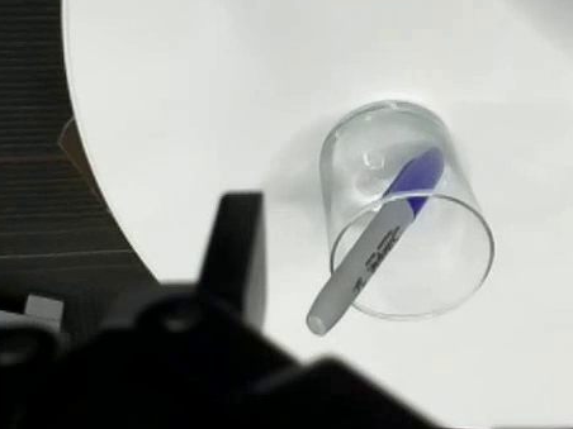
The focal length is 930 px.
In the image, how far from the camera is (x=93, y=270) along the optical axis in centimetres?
146.2

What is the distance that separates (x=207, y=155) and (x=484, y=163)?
0.161 meters

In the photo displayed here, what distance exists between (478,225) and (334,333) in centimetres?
18.7

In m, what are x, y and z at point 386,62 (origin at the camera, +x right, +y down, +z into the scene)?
(0.054, -0.082, 0.490)

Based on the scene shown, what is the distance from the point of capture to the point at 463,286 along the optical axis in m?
0.479

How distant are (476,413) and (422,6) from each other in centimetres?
33.3

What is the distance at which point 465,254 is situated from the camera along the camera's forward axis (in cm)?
46.9

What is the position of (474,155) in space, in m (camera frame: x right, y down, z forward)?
(0.110, -0.035, 0.534)

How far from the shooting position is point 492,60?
0.494 meters

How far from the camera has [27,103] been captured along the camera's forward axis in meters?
1.265

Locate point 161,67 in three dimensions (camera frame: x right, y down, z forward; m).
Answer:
(-0.064, -0.077, 0.481)

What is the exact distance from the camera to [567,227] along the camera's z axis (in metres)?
0.573

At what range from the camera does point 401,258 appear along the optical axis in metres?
0.494

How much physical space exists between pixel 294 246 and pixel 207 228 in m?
0.054

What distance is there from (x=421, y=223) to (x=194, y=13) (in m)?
0.162

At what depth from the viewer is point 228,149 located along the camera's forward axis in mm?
519

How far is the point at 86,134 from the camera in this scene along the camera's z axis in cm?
50.4
